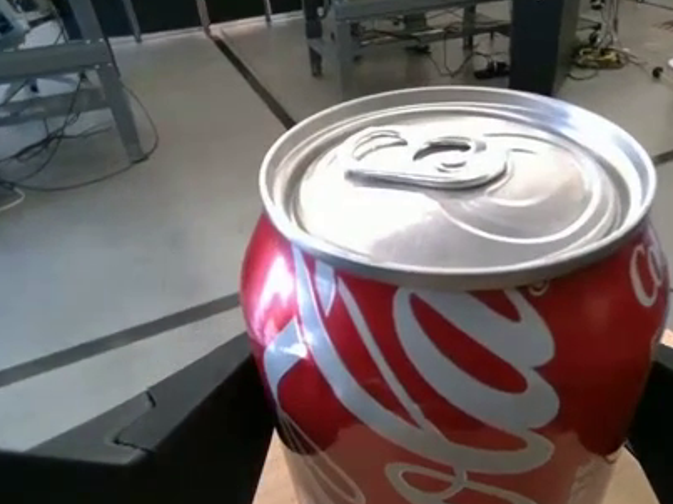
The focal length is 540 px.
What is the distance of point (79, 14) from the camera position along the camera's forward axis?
7.991ft

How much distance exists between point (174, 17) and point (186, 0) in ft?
0.511

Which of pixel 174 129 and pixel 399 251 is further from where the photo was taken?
pixel 174 129

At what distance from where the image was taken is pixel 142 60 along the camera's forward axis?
4.049 m

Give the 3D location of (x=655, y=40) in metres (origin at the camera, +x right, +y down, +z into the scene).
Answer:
(2.231, -1.486, 3.524)

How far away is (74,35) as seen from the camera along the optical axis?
8.773 ft

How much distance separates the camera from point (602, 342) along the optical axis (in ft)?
0.213

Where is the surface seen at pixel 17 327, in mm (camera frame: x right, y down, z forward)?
(-983, 238, 1814)

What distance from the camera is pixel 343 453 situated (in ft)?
0.248

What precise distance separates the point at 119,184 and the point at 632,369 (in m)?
2.667

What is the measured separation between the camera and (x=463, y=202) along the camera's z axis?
73mm

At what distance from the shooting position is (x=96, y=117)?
317.9 cm

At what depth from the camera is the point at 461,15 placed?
3459 mm

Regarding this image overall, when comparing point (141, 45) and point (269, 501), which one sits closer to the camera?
point (269, 501)

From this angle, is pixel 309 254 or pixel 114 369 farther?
pixel 114 369

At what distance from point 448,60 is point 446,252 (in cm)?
360.5

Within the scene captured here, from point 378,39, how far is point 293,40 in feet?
3.411

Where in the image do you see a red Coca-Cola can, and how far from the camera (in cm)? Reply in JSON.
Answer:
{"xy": [458, 342], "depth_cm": 6.4}
